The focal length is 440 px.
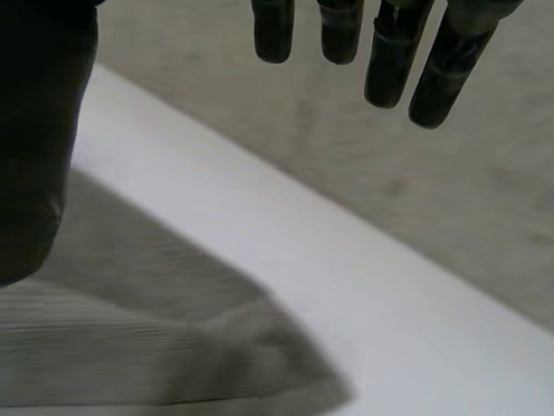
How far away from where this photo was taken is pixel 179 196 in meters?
0.516

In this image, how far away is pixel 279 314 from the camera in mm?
394

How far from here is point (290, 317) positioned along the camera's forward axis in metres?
0.399

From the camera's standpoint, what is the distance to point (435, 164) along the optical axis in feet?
2.154

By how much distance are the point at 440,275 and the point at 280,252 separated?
0.276 metres

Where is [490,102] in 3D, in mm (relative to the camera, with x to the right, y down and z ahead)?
(288, -142, 611)

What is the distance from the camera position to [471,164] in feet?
2.086

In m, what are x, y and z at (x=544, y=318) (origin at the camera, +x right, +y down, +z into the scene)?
(0.377, 0.156, 0.632)

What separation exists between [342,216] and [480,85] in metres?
0.261

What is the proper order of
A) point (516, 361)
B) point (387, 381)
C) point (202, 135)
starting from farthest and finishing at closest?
point (202, 135), point (516, 361), point (387, 381)

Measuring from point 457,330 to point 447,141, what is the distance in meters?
0.273

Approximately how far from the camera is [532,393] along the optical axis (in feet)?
1.503

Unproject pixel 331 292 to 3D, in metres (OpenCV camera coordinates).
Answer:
(0.057, 0.090, 0.472)

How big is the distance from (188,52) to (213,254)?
0.499 meters

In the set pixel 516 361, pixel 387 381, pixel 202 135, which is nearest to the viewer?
pixel 387 381

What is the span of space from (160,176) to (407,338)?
34.0 cm

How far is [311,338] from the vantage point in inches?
15.17

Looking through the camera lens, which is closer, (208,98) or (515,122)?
(515,122)

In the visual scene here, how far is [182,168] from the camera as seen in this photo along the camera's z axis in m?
0.592

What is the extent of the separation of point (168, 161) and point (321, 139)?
0.851 ft

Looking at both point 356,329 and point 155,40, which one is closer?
point 356,329

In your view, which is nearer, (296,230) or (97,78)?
(296,230)

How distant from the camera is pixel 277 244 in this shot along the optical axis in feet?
1.689
